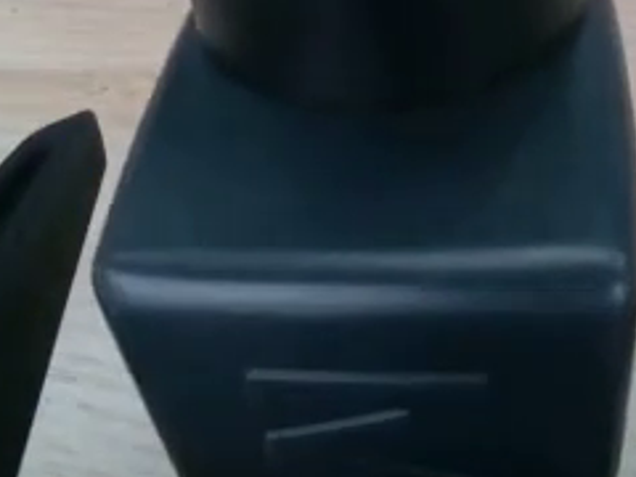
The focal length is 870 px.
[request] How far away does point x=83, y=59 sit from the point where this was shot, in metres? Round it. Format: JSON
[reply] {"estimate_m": 0.26}
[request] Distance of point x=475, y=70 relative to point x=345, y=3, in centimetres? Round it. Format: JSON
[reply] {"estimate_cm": 1}
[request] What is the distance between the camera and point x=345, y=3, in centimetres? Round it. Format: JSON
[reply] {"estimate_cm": 6}
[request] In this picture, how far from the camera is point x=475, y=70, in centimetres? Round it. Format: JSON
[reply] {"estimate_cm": 6}
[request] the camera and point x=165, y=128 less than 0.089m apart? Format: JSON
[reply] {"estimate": true}
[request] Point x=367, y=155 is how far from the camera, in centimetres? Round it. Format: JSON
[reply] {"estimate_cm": 6}
